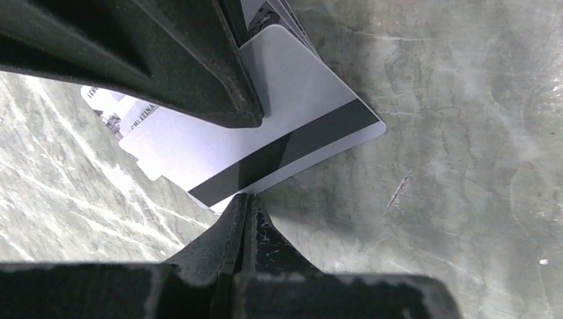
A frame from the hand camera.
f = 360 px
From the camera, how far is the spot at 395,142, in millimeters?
Looks like 121 millimeters.
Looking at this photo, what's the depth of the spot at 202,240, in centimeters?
Its depth is about 9.3 centimeters.
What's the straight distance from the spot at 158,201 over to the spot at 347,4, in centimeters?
About 12.3 centimeters.
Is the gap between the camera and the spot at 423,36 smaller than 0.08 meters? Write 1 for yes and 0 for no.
0
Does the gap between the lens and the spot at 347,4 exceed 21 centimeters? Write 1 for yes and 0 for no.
0
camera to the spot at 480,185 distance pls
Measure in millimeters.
The spot at 480,185 sits about 118 millimeters away.
